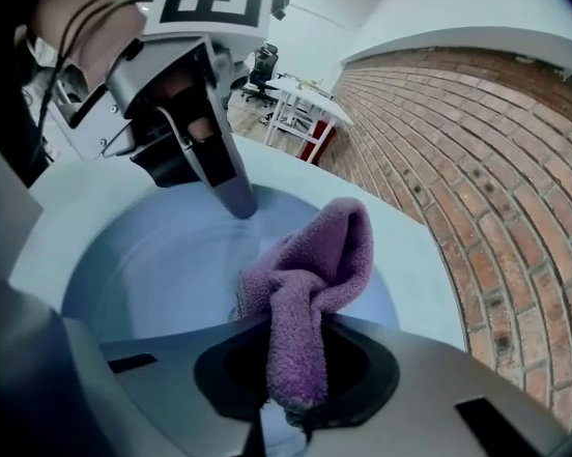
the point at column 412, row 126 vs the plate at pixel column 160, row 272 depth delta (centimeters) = 38.4
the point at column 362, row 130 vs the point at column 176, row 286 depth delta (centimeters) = 81.4
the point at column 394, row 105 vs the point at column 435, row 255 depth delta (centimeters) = 34.8
